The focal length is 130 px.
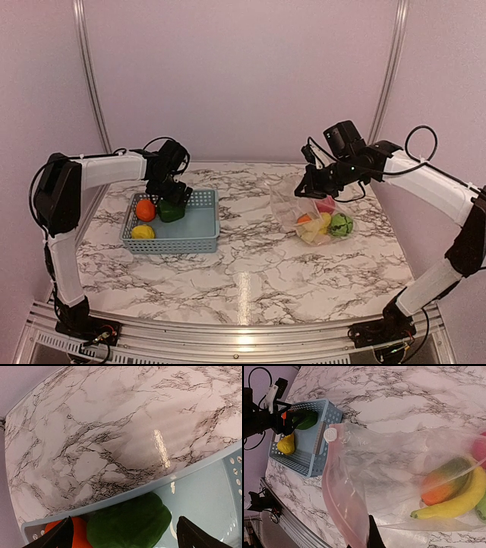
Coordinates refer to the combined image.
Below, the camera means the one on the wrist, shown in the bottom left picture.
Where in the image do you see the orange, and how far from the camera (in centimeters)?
[77, 532], 12.1 centimeters

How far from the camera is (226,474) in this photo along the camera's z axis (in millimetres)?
137

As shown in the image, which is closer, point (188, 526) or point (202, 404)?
point (188, 526)

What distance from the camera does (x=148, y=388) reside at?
17.4 cm

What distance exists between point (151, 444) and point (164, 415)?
0.047 m

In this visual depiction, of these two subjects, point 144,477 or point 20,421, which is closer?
point 144,477

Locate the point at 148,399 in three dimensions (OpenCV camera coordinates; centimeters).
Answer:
(3.7, -8.9, 17.3)

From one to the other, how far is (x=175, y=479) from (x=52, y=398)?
0.271 m

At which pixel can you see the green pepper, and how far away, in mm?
(130, 521), 106 mm

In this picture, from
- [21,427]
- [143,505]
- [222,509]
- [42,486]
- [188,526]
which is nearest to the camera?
[188,526]

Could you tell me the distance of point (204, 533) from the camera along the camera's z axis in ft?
0.198

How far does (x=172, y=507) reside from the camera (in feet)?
0.499

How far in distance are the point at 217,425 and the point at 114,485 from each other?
0.573 feet

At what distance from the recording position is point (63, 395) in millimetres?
211

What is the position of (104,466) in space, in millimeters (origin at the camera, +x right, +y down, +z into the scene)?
(-27, 10, 181)

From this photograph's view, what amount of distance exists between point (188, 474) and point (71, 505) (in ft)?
0.595

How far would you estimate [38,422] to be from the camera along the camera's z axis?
0.222 meters

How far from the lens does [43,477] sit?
20.8cm

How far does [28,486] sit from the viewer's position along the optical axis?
218mm
